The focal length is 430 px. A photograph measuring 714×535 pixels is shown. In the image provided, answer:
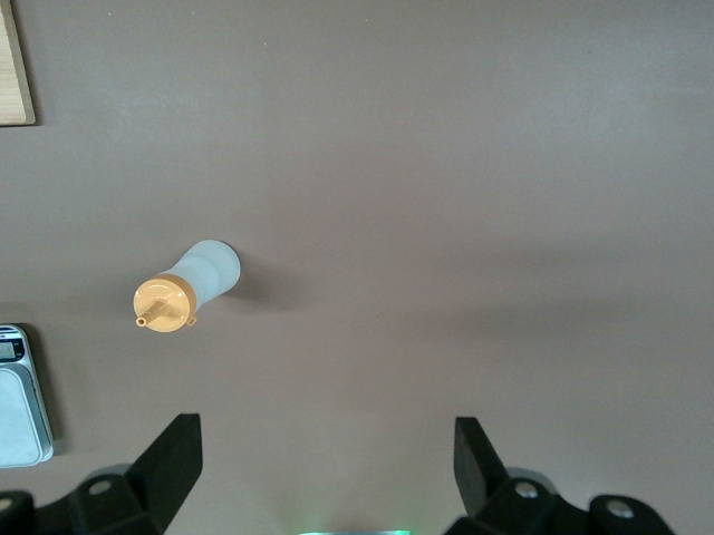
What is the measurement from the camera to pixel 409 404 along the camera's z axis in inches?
23.81

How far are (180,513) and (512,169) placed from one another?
68.3 centimetres

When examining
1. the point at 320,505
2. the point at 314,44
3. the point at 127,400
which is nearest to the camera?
the point at 314,44

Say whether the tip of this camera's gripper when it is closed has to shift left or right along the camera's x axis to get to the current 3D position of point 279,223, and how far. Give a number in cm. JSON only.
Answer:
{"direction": "left", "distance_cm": 9.0}

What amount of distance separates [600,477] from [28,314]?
84.1 centimetres

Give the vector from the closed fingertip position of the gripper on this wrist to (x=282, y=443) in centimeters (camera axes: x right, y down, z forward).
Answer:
(-10.0, 19.0, 45.5)

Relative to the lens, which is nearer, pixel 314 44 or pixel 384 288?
pixel 314 44

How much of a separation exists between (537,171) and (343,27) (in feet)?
0.94

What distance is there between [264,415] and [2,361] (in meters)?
0.35

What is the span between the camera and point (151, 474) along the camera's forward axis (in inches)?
4.46

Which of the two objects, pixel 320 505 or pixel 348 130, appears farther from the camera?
pixel 320 505

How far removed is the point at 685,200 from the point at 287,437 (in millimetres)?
616

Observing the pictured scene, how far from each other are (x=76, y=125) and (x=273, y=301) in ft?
1.04

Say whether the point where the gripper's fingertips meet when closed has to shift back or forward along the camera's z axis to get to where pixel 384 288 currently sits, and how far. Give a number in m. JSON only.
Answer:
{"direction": "forward", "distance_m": 0.399}

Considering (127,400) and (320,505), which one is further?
(320,505)

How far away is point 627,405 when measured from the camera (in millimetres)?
609

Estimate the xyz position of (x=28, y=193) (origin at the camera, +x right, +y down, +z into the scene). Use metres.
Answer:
(-0.411, -0.094, 0.530)

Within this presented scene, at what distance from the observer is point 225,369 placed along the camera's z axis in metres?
0.59

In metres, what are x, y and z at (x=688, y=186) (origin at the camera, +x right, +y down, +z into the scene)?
(0.412, -0.103, 0.535)

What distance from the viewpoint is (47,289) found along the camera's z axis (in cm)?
56.0

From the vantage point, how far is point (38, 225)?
54.0 cm

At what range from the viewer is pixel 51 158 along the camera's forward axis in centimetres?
52.1

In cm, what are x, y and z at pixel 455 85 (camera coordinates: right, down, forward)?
(11.3, -21.6, 50.4)

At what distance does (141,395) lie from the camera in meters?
0.60

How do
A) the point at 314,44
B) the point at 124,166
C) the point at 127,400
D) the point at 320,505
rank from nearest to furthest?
1. the point at 314,44
2. the point at 124,166
3. the point at 127,400
4. the point at 320,505

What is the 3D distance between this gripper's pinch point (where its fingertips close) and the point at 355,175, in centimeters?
40.4

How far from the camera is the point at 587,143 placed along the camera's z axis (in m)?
0.52
